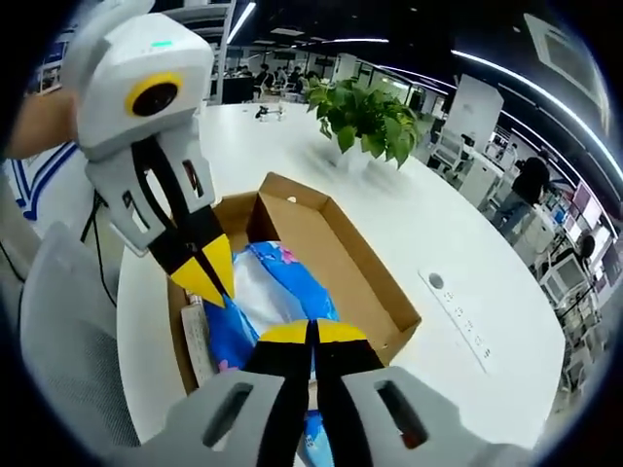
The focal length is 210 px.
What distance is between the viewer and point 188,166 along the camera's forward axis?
0.372ft

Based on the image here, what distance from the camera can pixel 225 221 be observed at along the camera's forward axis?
33.7 centimetres

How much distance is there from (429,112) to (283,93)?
4198mm

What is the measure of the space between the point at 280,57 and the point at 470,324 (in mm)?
7035

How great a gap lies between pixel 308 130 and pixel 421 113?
5.410 meters

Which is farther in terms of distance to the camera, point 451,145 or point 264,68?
point 264,68

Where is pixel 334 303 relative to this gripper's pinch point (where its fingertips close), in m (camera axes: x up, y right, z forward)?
(-0.032, 0.015, 0.106)

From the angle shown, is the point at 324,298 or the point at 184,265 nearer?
the point at 184,265

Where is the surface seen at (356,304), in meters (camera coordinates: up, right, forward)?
(-0.103, 0.061, 0.266)

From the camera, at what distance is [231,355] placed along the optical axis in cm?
12.2

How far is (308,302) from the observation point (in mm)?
142

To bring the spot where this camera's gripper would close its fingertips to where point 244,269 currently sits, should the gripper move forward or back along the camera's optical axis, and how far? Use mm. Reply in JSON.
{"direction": "forward", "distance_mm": 31}

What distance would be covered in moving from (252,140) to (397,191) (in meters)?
0.571

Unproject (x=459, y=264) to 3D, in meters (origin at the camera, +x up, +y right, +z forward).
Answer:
(-0.088, 0.379, 0.422)

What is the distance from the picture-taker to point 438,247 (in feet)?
1.484

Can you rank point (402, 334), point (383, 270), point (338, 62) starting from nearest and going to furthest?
point (402, 334), point (383, 270), point (338, 62)

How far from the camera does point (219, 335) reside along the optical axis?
0.129 meters

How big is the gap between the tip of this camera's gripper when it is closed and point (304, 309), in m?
0.020

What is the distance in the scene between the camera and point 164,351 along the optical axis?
0.192 metres

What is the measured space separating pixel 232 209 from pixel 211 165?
32.0 cm

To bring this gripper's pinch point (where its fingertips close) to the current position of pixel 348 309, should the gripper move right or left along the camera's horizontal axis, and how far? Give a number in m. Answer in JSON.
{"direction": "right", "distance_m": 0.034}

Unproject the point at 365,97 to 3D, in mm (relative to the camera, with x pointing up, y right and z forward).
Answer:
(346, 139, 443)

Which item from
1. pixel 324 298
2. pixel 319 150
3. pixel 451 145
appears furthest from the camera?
pixel 451 145

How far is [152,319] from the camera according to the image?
218 millimetres

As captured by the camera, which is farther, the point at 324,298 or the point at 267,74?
the point at 267,74

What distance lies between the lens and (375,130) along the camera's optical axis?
497 millimetres

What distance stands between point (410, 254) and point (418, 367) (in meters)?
0.248
